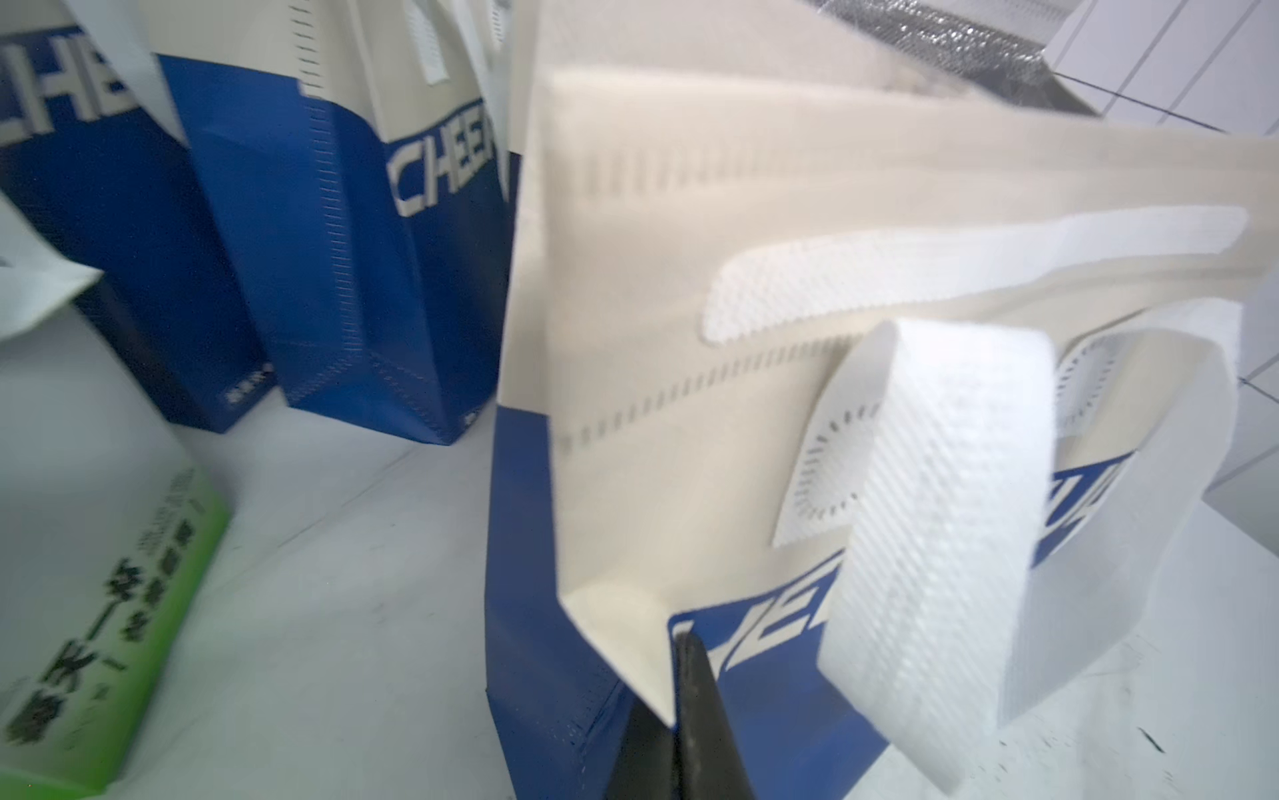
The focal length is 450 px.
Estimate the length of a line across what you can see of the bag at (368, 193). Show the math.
True size ≈ 14.3 cm
Edges: (228, 246), (494, 147)
Apparent size = sqrt((494 - 228)^2 + (246 - 147)^2) = 284 px
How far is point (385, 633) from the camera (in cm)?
22.5
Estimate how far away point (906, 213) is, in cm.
6.2
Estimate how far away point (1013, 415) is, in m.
0.05
